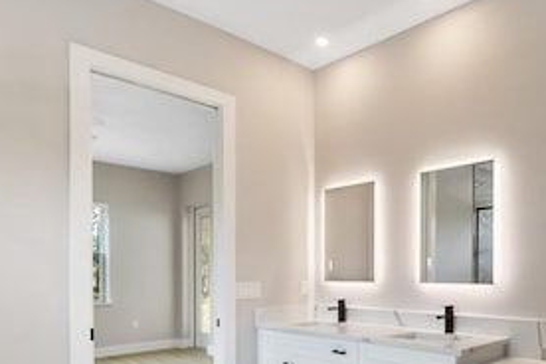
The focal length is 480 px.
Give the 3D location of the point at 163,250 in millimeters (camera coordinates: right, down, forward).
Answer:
(-1653, 1179, 8497)

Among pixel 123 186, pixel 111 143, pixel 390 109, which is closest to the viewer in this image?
pixel 390 109

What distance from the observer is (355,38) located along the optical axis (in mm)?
3716

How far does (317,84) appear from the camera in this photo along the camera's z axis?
13.9ft

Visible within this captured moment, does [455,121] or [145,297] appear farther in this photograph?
[145,297]

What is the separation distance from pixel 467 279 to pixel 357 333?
801 mm

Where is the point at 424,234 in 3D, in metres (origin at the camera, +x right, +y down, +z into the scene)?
(1.06, 0.36, 3.15)

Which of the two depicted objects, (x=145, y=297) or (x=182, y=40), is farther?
(x=145, y=297)

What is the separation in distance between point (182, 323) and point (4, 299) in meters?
5.84

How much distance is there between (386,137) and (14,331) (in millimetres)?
2502

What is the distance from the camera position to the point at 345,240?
3.76m

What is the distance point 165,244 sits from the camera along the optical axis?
854cm

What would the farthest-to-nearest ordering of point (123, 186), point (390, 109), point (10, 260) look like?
point (123, 186)
point (390, 109)
point (10, 260)

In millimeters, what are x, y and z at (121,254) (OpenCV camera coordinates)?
(-2180, 1183, 8164)

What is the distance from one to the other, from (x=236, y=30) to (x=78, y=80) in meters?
1.17

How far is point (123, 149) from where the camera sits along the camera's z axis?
7.28m

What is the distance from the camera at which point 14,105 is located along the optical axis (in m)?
2.97

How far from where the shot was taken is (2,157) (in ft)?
9.51

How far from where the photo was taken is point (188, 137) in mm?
6448

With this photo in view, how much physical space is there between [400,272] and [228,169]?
1.44 m

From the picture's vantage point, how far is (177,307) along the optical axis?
8.43m

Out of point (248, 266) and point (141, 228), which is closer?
point (248, 266)

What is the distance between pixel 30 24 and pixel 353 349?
250cm
